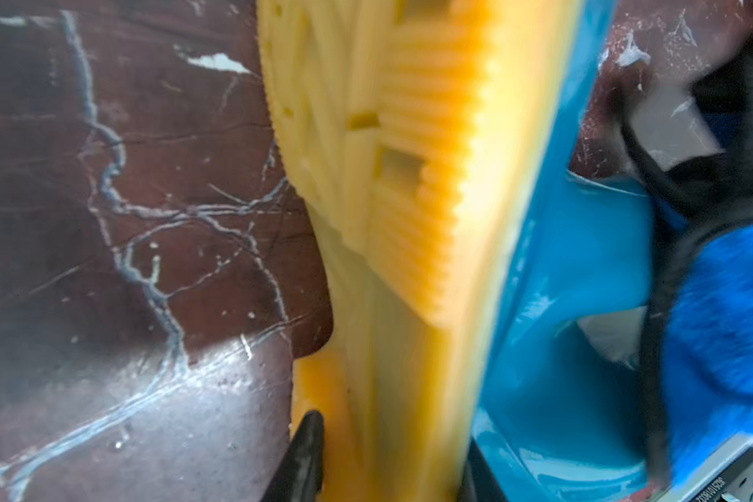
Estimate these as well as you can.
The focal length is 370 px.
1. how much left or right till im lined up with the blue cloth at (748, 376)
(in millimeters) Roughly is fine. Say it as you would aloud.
One hundred thirty-seven millimetres to the right.
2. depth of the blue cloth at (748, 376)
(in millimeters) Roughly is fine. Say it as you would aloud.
One hundred thirty-seven millimetres.
